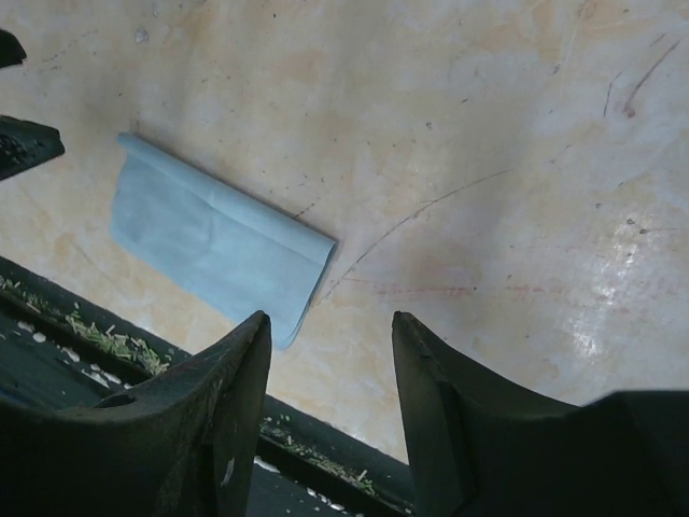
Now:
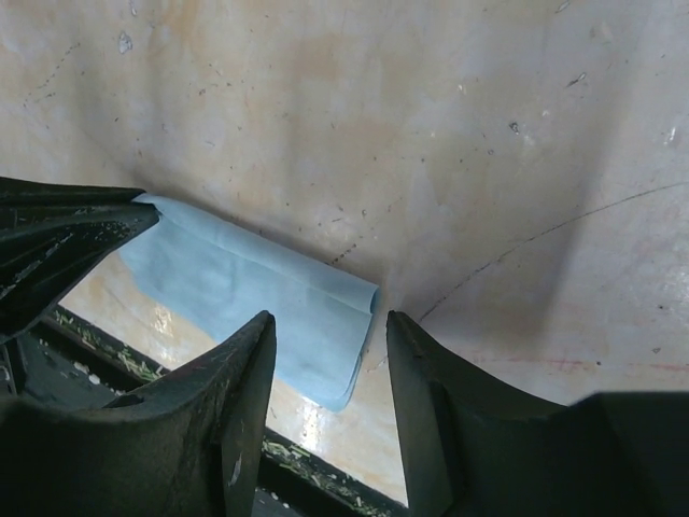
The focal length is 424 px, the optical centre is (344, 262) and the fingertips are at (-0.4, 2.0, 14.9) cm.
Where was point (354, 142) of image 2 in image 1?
[321, 128]
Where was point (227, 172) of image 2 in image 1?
[216, 144]
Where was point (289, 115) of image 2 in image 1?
[273, 105]
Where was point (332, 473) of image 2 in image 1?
[268, 415]
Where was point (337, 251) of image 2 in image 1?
[299, 208]
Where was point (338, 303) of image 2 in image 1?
[298, 256]
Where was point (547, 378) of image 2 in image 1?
[443, 303]
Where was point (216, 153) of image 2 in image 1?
[209, 128]
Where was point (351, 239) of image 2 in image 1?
[311, 199]
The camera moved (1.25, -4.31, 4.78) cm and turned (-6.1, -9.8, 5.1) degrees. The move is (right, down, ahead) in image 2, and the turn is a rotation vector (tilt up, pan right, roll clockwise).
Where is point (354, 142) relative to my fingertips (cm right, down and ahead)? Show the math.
Same point in image 1: (321, 128)
Lens distortion: small
Corrected for the turn = (321, 128) rotated by (6.1, 9.8, -5.1) degrees = (380, 75)
Shift in y = 75 - 142 = -67 px
Pixels from centre = 75 - 262 = -187 px
Depth = (focal length * move down - pixels from centre * move ahead) / shift = (424 * (-4.31) - (-187) * 4.78) / (-67) = (-1827.44 - (-893.86)) / (-67) = -933.58 / (-67) = 13.9 cm
Right of the camera = (x - centre x) * depth / focal length = (354 - 344) * 13.9 / 424 = 0.3 cm
Down from the camera = (y - centre y) * depth / focal length = (142 - 262) * 13.9 / 424 = -3.9 cm
From the fingertips = (right, down, depth) - fingertips = (0.3, -3.9, 13.9) - (-0.4, 2.0, 14.9) = (0.7, -5.9, -1.0) cm
Is that point where the fingertips would close? no
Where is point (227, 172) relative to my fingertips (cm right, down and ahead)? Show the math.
Same point in image 1: (216, 144)
Lens distortion: small
Corrected for the turn = (216, 144) rotated by (6.1, 9.8, -5.1) degrees = (277, 108)
Shift in y = 108 - 172 = -64 px
Pixels from centre = 108 - 262 = -154 px
Depth = (focal length * move down - pixels from centre * move ahead) / shift = (424 * (-4.31) - (-154) * 4.78) / (-64) = (-1827.44 - (-736.12)) / (-64) = -1091.32 / (-64) = 17.1 cm
Right of the camera = (x - centre x) * depth / focal length = (227 - 344) * 17.1 / 424 = -4.7 cm
Down from the camera = (y - centre y) * depth / focal length = (172 - 262) * 17.1 / 424 = -3.6 cm
From the fingertips = (right, down, depth) - fingertips = (-4.7, -3.6, 17.1) - (-0.4, 2.0, 14.9) = (-4.3, -5.6, 2.2) cm
Is that point where the fingertips would close? no
